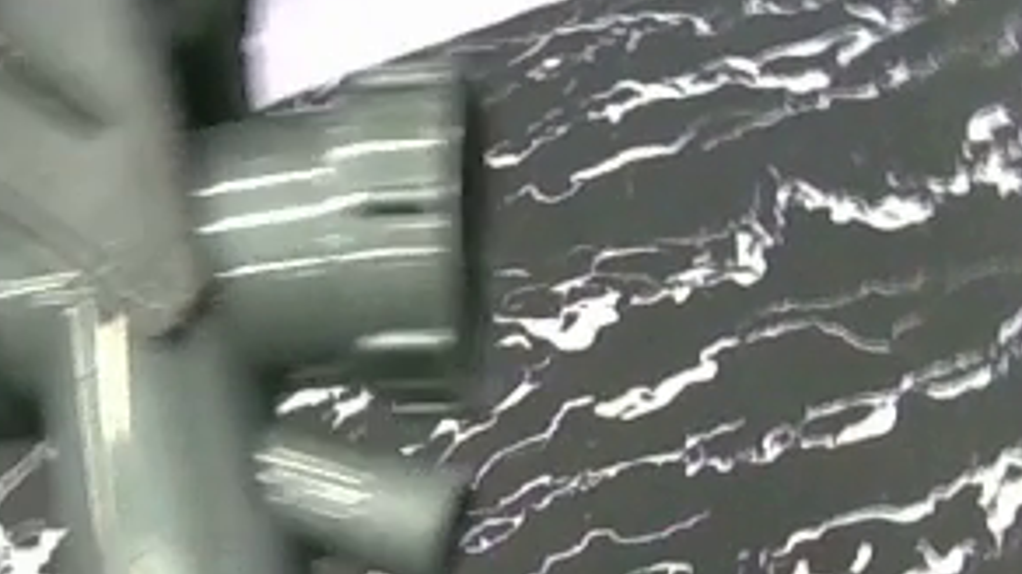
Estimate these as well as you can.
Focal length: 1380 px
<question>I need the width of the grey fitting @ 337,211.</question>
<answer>0.047 metres.</answer>
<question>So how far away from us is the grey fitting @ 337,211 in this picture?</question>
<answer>0.225 metres.</answer>
